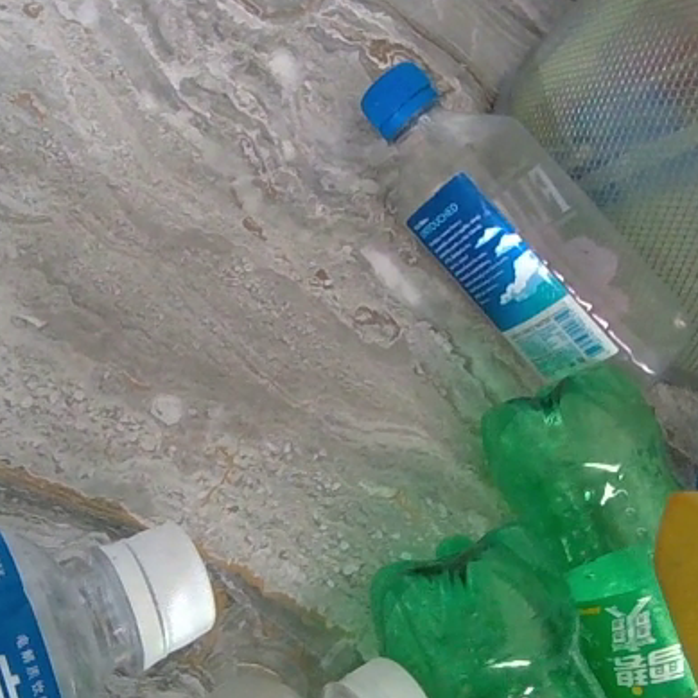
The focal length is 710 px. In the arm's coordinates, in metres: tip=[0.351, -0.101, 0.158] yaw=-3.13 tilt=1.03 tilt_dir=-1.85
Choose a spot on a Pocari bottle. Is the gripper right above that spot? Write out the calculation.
Pocari bottle: at (36, 628)
Where the gripper would land: (134, 594)
Offset right in the image ~ -0.023 m
Offset up in the image ~ -0.009 m
Image right, in the arm's axes = (cos(yaw), sin(yaw)) = (cos(-3.13), sin(-3.13)) = (-1.000, -0.012)
Image up, in the arm's axes = (-sin(yaw), cos(yaw)) = (0.012, -1.000)
Move = offset right * image right + offset up * image up = -0.023 * (-1.000, -0.012) + (-0.009) * (0.012, -1.000) = (0.023, 0.009) m
Target = tip + move = (0.351, -0.101) + (0.023, 0.009) = (0.374, -0.092) m
Length of the move = sqrt(0.023**2 + 0.009**2) = 0.025 m
Lined up (within 0.02 m)? 0.025 >= 0.02, so no
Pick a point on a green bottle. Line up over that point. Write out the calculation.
Green bottle: at (479, 621)
Where the gripper would land: (134, 594)
Offset right in the image ~ 0.097 m
Offset up in the image ~ -0.004 m
Image right, in the arm's axes = (cos(yaw), sin(yaw)) = (cos(-3.13), sin(-3.13)) = (-1.000, -0.012)
Image up, in the arm's axes = (-sin(yaw), cos(yaw)) = (0.012, -1.000)
Move = offset right * image right + offset up * image up = 0.097 * (-1.000, -0.012) + (-0.004) * (0.012, -1.000) = (-0.097, 0.003) m
Target = tip + move = (0.351, -0.101) + (-0.097, 0.003) = (0.254, -0.098) m
Length of the move = sqrt((-0.097)**2 + 0.003**2) = 0.097 m
Lined up before moving (within 0.02 m)? 0.097 >= 0.02, so no
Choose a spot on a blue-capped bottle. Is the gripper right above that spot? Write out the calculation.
Blue-capped bottle: at (483, 198)
Where the gripper would land: (134, 594)
Offset right in the image ~ 0.116 m
Offset up in the image ~ 0.142 m
Image right, in the arm's axes = (cos(yaw), sin(yaw)) = (cos(-3.13), sin(-3.13)) = (-1.000, -0.012)
Image up, in the arm's axes = (-sin(yaw), cos(yaw)) = (0.012, -1.000)
Move = offset right * image right + offset up * image up = 0.116 * (-1.000, -0.012) + 0.142 * (0.012, -1.000) = (-0.114, -0.143) m
Target = tip + move = (0.351, -0.101) + (-0.114, -0.143) = (0.237, -0.244) m
Length of the move = sqrt((-0.114)**2 + (-0.143)**2) = 0.183 m
Lined up (within 0.02 m)? 0.183 >= 0.02, so no
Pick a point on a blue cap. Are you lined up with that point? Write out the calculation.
Blue cap: at (402, 92)
Where the gripper would land: (134, 594)
Offset right in the image ~ 0.089 m
Offset up in the image ~ 0.193 m
Image right, in the arm's axes = (cos(yaw), sin(yaw)) = (cos(-3.13), sin(-3.13)) = (-1.000, -0.012)
Image up, in the arm's axes = (-sin(yaw), cos(yaw)) = (0.012, -1.000)
Move = offset right * image right + offset up * image up = 0.089 * (-1.000, -0.012) + 0.193 * (0.012, -1.000) = (-0.087, -0.194) m
Target = tip + move = (0.351, -0.101) + (-0.087, -0.194) = (0.264, -0.295) m
Length of the move = sqrt((-0.087)**2 + (-0.194)**2) = 0.213 m
Lined up (within 0.02 m)? 0.213 >= 0.02, so no
